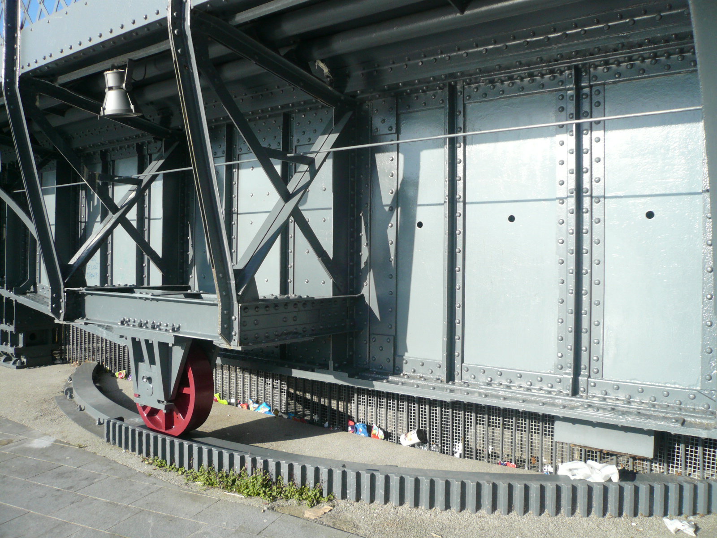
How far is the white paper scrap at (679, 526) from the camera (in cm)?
341.2
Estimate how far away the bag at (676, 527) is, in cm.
341.2
